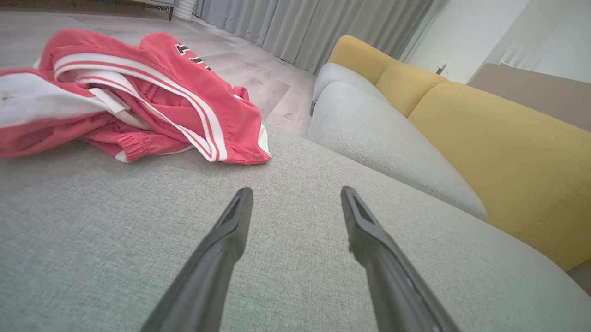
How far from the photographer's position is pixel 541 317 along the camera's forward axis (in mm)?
273

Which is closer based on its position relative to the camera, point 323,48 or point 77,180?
point 77,180

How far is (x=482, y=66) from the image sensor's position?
5.058 ft

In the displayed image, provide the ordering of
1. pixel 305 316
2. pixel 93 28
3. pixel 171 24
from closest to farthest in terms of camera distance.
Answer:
pixel 305 316 < pixel 93 28 < pixel 171 24

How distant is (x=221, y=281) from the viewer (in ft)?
0.229

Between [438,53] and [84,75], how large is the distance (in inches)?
110.46

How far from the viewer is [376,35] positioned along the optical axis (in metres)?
3.104

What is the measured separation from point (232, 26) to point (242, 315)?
12.786ft

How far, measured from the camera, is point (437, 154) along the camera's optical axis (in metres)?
0.892

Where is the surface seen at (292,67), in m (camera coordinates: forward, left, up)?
(3.156, 0.046, 1.540)

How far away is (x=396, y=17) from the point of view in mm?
2966

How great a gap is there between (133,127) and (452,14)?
3.143 metres

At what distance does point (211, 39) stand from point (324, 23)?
5.234 feet

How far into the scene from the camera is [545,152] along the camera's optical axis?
0.656 meters

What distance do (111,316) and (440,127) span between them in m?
1.433

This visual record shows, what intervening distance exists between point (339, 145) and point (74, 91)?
566 millimetres

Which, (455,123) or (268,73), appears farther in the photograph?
(268,73)

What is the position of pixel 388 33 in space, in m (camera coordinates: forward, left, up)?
(3.074, -1.277, 1.990)

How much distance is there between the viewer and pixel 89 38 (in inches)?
7.79

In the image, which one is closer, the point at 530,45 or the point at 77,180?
the point at 77,180

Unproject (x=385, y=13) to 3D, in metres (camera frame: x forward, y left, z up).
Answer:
(2.956, -1.198, 2.197)

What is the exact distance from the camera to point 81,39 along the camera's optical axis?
0.195 metres

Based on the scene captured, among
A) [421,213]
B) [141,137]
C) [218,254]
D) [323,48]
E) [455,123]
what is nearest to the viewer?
[218,254]
